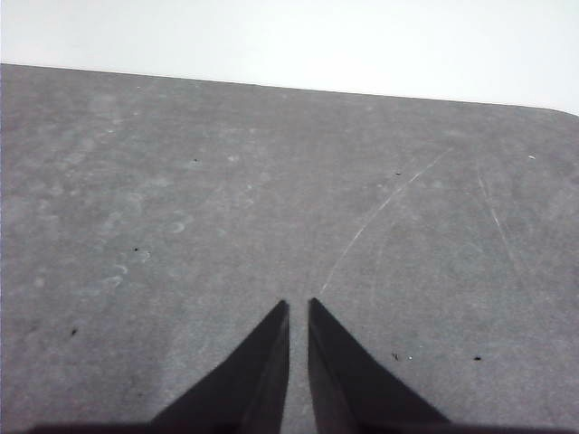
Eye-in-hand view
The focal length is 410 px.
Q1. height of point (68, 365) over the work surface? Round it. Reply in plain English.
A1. It's 0 centimetres up.

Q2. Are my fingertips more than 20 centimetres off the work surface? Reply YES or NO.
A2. NO

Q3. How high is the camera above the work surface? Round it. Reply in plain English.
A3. It's 21 centimetres up.

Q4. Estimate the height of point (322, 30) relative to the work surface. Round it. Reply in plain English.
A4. It's 10 centimetres up.

